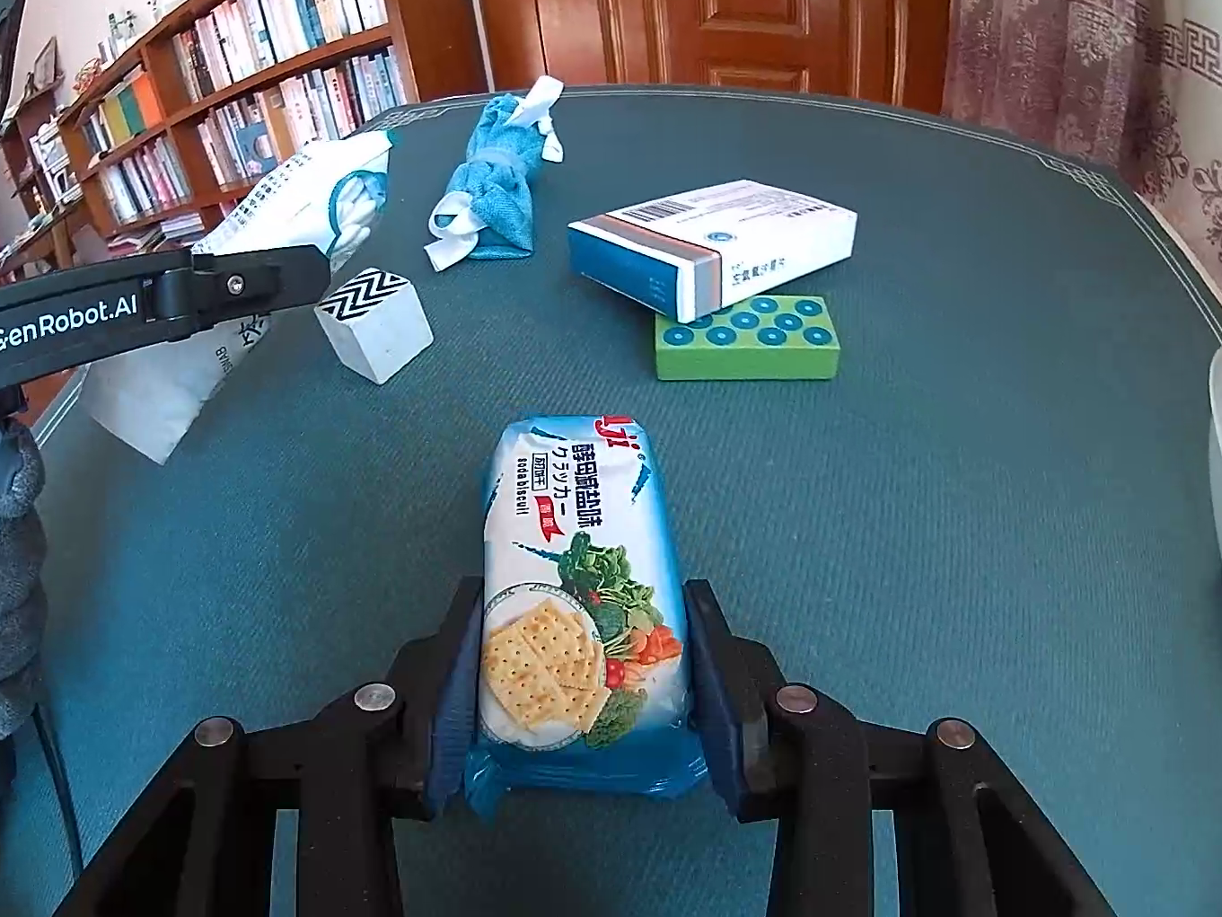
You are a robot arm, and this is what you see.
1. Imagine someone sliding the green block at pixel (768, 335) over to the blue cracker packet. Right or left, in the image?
left
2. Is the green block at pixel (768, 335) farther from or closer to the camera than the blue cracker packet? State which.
farther
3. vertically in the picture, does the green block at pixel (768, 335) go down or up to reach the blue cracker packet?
down
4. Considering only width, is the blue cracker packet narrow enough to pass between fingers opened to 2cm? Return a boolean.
false
